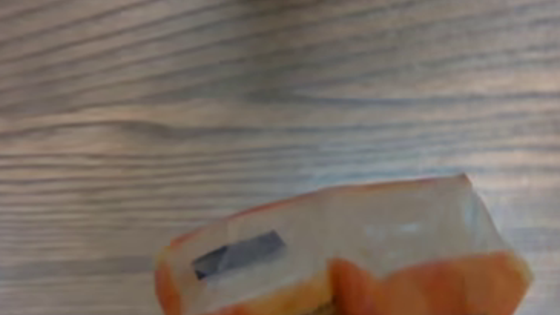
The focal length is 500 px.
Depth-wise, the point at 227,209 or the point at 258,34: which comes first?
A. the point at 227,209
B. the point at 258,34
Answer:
B
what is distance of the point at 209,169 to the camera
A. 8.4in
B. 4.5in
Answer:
A
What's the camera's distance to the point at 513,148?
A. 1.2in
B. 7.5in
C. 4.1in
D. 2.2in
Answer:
B
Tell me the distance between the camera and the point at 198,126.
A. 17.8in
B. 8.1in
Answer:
B
